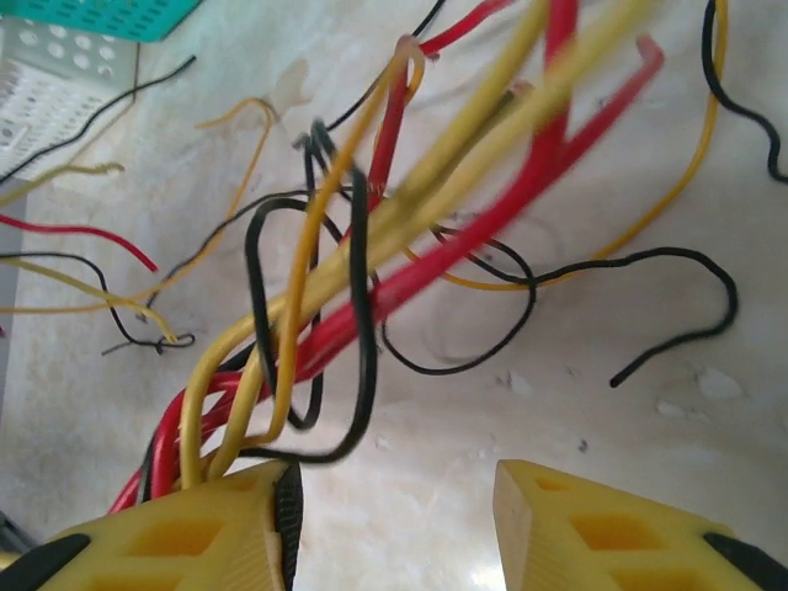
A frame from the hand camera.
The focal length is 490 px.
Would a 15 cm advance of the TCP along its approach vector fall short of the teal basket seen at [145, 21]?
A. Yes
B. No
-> A
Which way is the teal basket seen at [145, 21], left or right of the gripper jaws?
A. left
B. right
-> A
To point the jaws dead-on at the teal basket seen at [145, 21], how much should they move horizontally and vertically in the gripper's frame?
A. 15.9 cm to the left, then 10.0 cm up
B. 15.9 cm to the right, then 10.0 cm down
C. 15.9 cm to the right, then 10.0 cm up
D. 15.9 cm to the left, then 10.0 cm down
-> A
